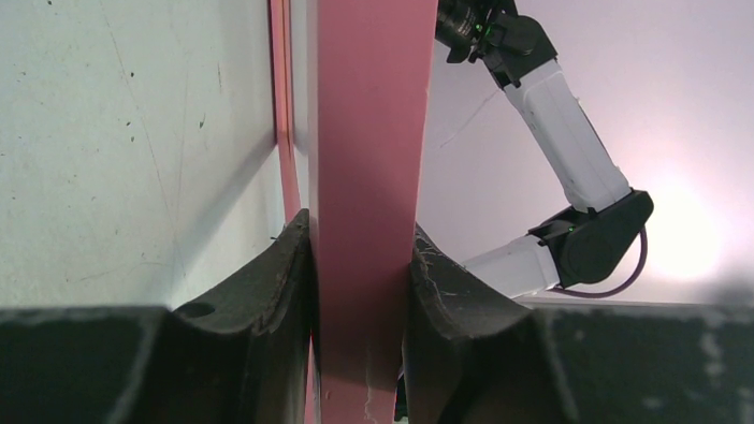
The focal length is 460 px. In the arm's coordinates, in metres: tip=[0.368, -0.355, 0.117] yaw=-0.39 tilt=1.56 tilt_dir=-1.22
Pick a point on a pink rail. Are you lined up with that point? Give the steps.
Pink rail: at (372, 123)
Spot straight below the gripper: (35, 217)
Gap right in the image: about 0.035 m
Gap up in the image: about 0.061 m
Image right, in the arm's axes = (cos(yaw), sin(yaw)) = (cos(-0.39), sin(-0.39)) = (0.925, -0.380)
Image up, in the arm's axes = (-sin(yaw), cos(yaw)) = (0.380, 0.925)
Move = gap right * image right + gap up * image up = 0.035 * (0.925, -0.380) + 0.061 * (0.380, 0.925) = (0.056, 0.043) m
Target = tip + move = (0.368, -0.355) + (0.056, 0.043) = (0.424, -0.312) m
Distance to move = sqrt(0.056^2 + 0.043^2) = 0.071 m
Lined up (within 0.02 m)? 0.071 >= 0.02, so no
